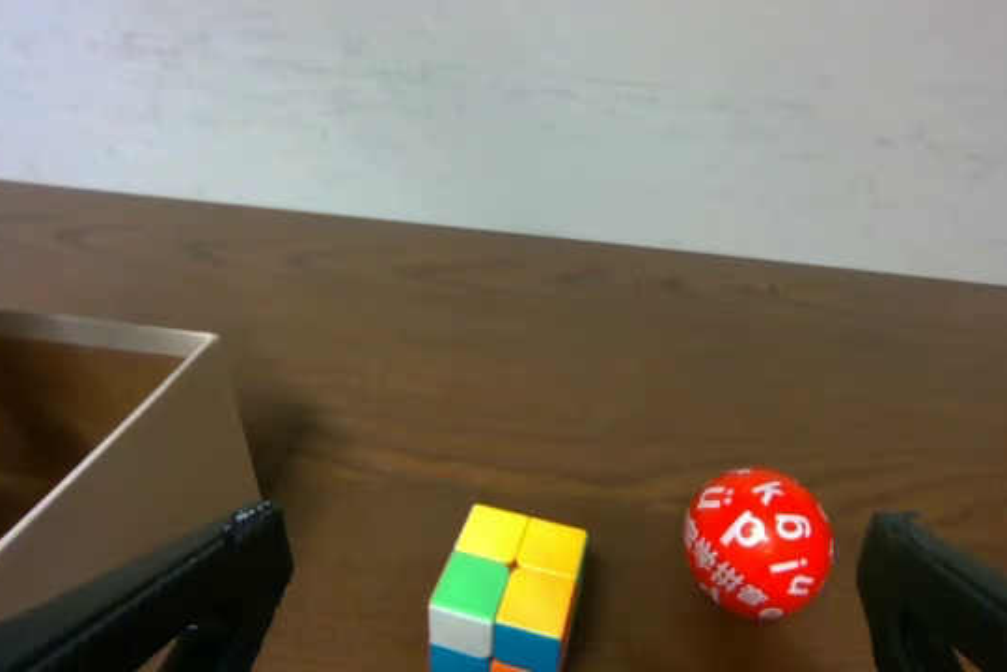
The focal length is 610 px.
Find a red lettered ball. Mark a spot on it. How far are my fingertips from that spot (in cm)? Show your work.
Where the fingertips would meet: at (563, 555), depth ≈ 9.5 cm
Red lettered ball: at (759, 544), depth ≈ 24.1 cm
Ahead = object depth − fingertip depth = 24.1 − 9.5 = 14.6 cm
Right of the fingertips ≈ 7.8 cm
Down from the fingertips ≈ 4.9 cm
Distance = √(ahead² + right² + down²) = √(14.6² + 7.8² + 4.9²) = 17.3 cm
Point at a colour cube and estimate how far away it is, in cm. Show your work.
Location: (502, 603)
Edges: (437, 584), (572, 610)
Apparent size = √((572 − 437)² + (610 − 584)²) = 137 px
Actual size ≈ 4.9 cm
Depth = focal length × actual size ÷ apparent size = 610 × 4.9 ÷ 137 = 21.8 cm
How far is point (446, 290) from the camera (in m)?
0.501
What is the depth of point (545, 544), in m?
0.236
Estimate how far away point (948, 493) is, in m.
0.354
